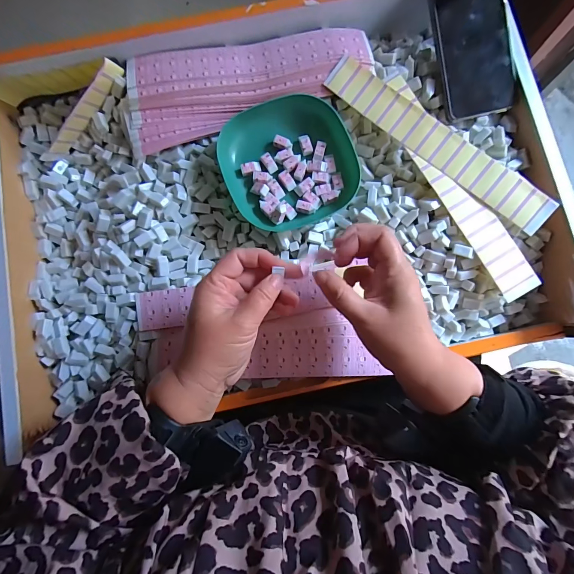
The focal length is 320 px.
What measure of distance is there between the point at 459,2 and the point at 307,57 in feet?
0.530

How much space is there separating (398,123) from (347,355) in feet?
0.827

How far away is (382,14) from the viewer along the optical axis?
36.5cm

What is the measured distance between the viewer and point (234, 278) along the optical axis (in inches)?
10.93

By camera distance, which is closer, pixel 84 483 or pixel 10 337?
pixel 84 483

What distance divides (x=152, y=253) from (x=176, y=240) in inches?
1.11

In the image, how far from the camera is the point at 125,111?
0.353 m

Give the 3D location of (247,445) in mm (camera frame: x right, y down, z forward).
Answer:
(-31, 124, 253)

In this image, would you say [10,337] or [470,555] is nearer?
[470,555]

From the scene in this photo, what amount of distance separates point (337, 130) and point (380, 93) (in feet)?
0.200

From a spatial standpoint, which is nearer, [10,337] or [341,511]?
[341,511]

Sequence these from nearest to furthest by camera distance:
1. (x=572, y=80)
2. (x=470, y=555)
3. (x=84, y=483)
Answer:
(x=470, y=555) < (x=84, y=483) < (x=572, y=80)

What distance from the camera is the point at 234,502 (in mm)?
215

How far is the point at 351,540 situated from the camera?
180 mm

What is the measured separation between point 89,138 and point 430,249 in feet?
1.350

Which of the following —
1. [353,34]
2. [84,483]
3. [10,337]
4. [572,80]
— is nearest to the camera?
[84,483]

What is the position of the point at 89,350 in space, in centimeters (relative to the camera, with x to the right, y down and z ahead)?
(-20.7, 6.6, 33.8)

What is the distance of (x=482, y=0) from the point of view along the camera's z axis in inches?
13.07

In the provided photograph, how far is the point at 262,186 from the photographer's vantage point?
1.137 feet

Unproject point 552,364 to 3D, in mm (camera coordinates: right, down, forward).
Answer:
(520, 151, 633)

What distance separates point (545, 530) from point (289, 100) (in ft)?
1.355

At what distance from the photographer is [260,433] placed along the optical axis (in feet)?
1.083

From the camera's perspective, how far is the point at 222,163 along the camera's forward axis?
335 millimetres
